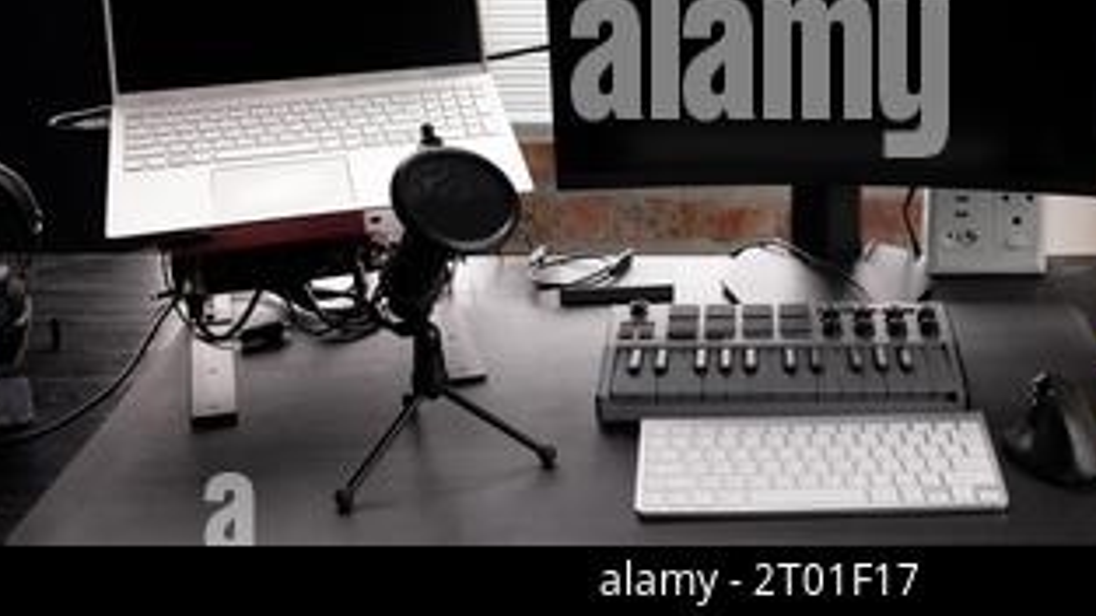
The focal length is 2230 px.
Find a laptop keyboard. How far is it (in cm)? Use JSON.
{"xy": [302, 127], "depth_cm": 213.9}
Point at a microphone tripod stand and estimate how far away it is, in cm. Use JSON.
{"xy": [425, 271], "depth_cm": 184.9}
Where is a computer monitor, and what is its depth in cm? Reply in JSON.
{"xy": [831, 29], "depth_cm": 209.4}
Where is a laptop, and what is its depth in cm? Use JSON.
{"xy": [288, 47], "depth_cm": 217.4}
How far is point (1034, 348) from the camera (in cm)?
202.9
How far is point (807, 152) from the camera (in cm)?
213.1
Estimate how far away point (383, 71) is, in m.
2.199
